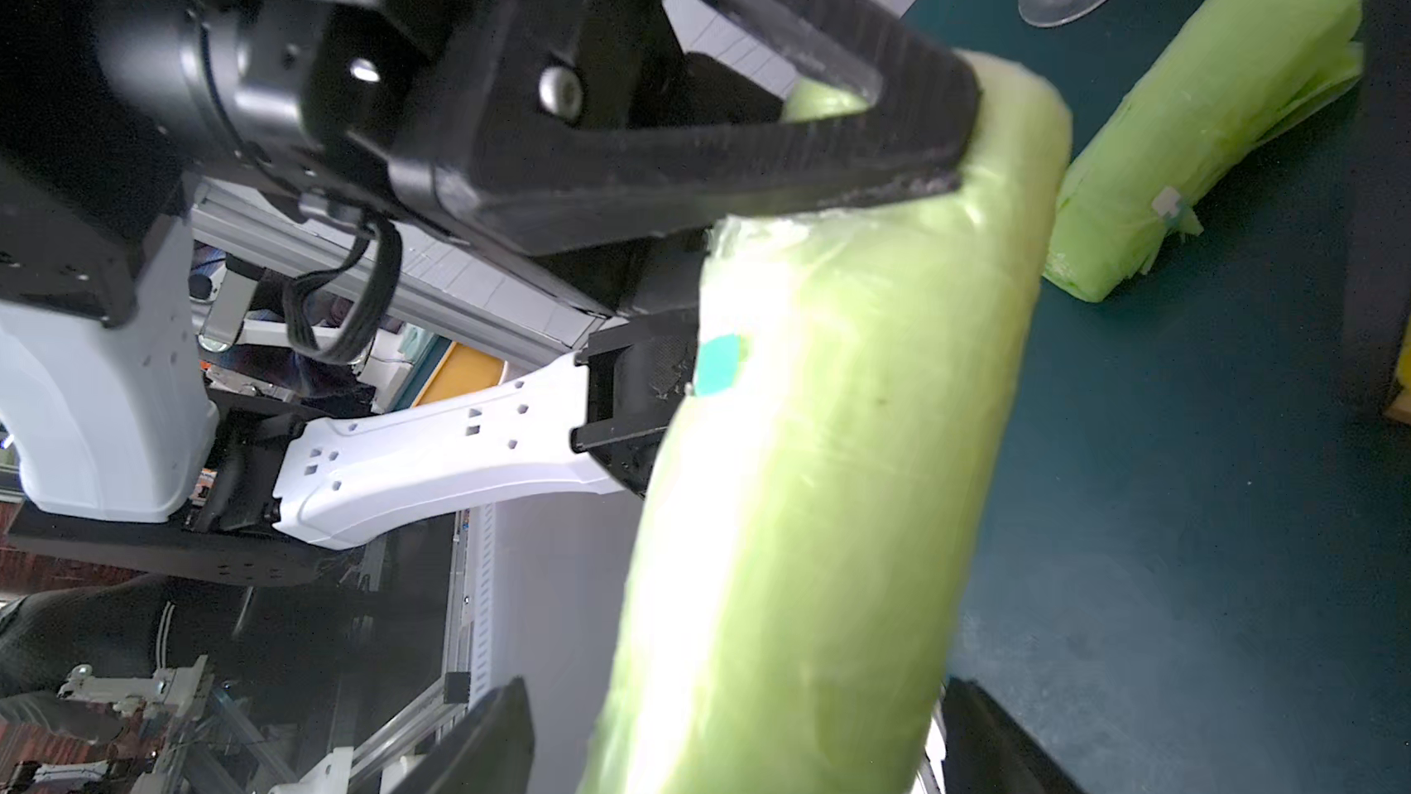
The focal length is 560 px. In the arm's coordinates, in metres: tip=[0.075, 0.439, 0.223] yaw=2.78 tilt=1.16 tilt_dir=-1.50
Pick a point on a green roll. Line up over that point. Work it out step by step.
Green roll: pixel (1262, 57)
Going straight down, the gripper lands at: (719, 724)
Gap right in the picture ≈ 0.140 m
Gap up in the picture ≈ 0.213 m
Picture right, in the arm's axes = (cos(yaw), sin(yaw)) = (cos(2.78), sin(2.78)) = (-0.935, 0.354)
Picture up, in the arm's axes = (-sin(yaw), cos(yaw)) = (-0.354, -0.935)
Move = gap right × picture right + gap up × picture up = 0.140 × (-0.935, 0.354) + 0.213 × (-0.354, -0.935) = (-0.206, -0.150) m
New position = tip + move = (0.075, 0.439) + (-0.206, -0.150) = (-0.131, 0.289) m
Distance to move = √((-0.206)² + (-0.150)²) = 0.255 m
Lined up before the move (within 0.02 m)? 0.255 ≥ 0.02, so no
